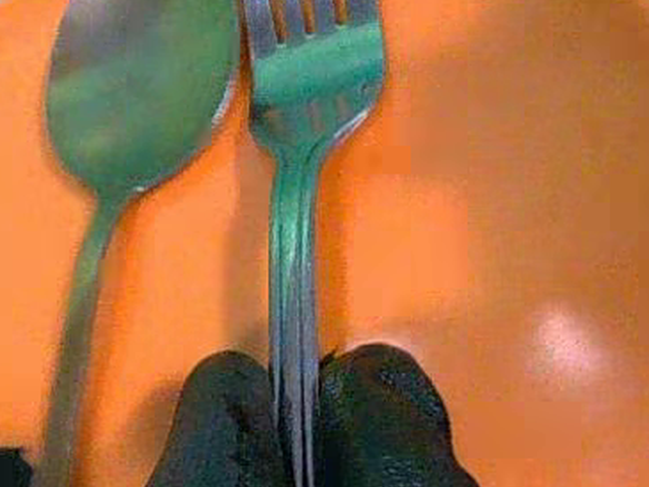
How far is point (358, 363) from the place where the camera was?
93 millimetres

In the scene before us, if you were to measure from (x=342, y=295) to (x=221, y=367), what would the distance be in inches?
0.99

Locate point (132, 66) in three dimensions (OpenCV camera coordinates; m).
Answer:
(-0.036, -0.033, 0.136)

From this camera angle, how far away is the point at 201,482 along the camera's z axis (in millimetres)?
66

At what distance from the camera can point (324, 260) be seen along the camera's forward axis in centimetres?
11.5

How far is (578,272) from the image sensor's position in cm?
10.4

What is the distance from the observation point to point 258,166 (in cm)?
12.5

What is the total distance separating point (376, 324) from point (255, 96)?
0.152ft

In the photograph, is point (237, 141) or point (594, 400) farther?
point (237, 141)

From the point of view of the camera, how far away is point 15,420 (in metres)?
0.117

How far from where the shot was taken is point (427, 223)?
11.3 centimetres

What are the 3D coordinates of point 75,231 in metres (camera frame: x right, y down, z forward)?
(-0.047, -0.002, 0.132)

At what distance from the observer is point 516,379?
0.100 meters

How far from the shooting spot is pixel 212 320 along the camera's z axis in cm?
11.6

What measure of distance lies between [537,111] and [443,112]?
0.014m

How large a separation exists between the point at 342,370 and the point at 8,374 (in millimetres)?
66

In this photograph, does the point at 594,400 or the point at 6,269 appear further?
the point at 6,269

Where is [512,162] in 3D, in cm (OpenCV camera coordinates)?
(2.8, -1.2, 11.4)

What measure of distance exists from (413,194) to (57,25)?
3.52 inches

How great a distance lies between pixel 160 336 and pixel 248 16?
59 millimetres

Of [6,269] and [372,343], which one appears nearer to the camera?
[372,343]
